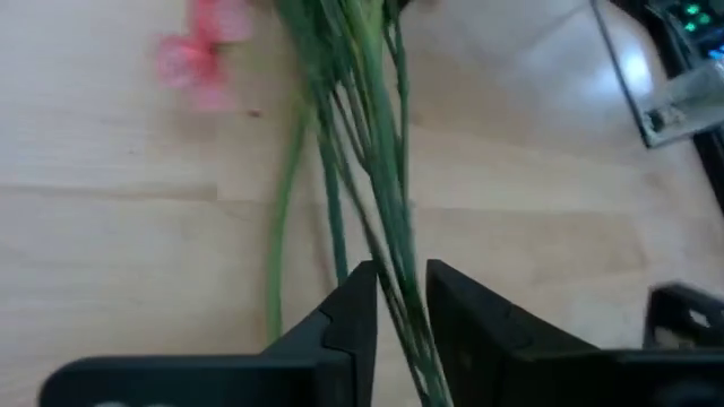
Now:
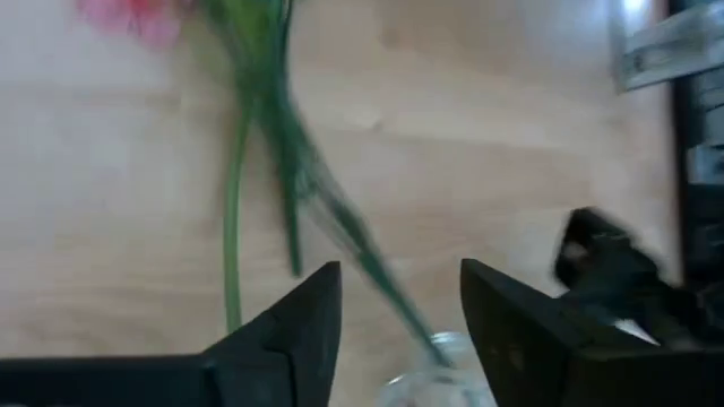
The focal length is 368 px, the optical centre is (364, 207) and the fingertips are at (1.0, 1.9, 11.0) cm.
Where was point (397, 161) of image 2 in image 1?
[437, 237]
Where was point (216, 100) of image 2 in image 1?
[255, 194]
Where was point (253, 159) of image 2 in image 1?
[295, 247]
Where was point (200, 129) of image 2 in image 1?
[241, 220]
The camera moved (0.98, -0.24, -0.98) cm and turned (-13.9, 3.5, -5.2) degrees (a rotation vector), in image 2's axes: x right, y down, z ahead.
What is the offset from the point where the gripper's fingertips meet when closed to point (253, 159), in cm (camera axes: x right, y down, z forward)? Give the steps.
Same point in image 1: (295, 247)
Lens distortion: small
Without the rotation = (295, 247) rotated by (13.9, -3.5, 5.2) degrees = (272, 150)
Shift in x = 272 - 253 = 19 px
Pixels from centre = 272 - 364 = -92 px
Depth = (focal length × move right - pixels from centre × move ahead) / shift = (368 × 0.98 - (-92) × (-0.98)) / 19 = (360.64 - 90.16) / 19 = 270.48 / 19 = 14.2 cm
Right of the camera = (x - centre x) × depth / focal length = (253 - 364) × 14.2 / 368 = -4.3 cm
Down from the camera = (y - centre y) × depth / focal length = (159 - 207) × 14.2 / 368 = -1.9 cm
Offset = (right, down, depth) - fingertips = (-4.3, -1.9, 14.2) - (1.0, 1.9, 11.0) = (-5.3, -3.8, 3.2) cm
Between the fingers? no
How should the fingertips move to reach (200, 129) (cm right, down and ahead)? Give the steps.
Same point in image 1: (241, 220)
Lens distortion: small
Without the rotation = (241, 220) rotated by (13.9, -3.5, 5.2) degrees = (215, 116)
Shift in x = 215 - 200 = 15 px
Pixels from centre = 215 - 364 = -149 px
Depth = (focal length × move right - pixels from centre × move ahead) / shift = (368 × 0.98 - (-149) × (-0.98)) / 15 = (360.64 - 146.02) / 15 = 214.62 / 15 = 14.3 cm
Right of the camera = (x - centre x) × depth / focal length = (200 - 364) × 14.3 / 368 = -6.4 cm
Down from the camera = (y - centre y) × depth / focal length = (129 - 207) × 14.3 / 368 = -3.0 cm
Offset = (right, down, depth) - fingertips = (-6.4, -3.0, 14.3) - (1.0, 1.9, 11.0) = (-7.4, -4.9, 3.3) cm
Between the fingers? no
